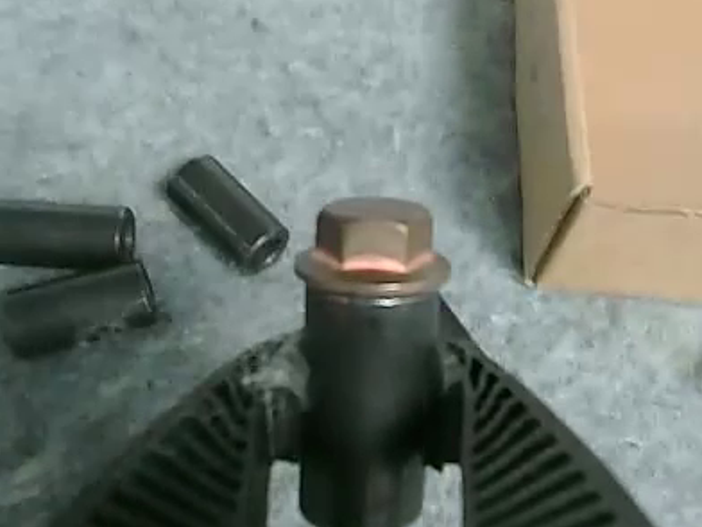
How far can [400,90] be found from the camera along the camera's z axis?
0.884 feet

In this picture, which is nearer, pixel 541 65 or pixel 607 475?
pixel 607 475

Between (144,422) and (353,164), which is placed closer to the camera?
(144,422)

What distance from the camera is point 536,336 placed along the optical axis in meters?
0.229

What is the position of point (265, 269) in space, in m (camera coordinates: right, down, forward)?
(-0.024, 0.002, 0.234)

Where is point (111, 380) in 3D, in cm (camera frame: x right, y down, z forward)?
(-6.1, 3.0, 21.7)

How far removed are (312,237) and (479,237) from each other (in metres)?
0.050

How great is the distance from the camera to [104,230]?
0.221m

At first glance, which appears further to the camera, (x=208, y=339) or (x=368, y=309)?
(x=208, y=339)

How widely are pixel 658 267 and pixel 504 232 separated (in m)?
0.047

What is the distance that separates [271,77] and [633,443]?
15.9 centimetres

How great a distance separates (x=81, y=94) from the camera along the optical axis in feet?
0.855

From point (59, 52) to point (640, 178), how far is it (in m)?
0.194

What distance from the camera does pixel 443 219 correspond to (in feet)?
0.805

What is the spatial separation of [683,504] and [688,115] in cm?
13.3

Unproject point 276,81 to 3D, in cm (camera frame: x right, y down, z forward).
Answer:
(-2.5, -6.1, 26.8)

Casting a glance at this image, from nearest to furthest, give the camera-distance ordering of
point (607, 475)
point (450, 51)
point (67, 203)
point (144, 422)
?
1. point (607, 475)
2. point (144, 422)
3. point (67, 203)
4. point (450, 51)

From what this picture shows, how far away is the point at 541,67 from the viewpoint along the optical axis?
232mm

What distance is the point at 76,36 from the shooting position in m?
0.273

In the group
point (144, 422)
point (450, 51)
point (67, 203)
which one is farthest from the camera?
point (450, 51)

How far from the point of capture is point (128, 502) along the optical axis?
0.296 ft

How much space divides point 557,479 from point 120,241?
0.514 ft

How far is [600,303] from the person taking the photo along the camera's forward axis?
235 mm
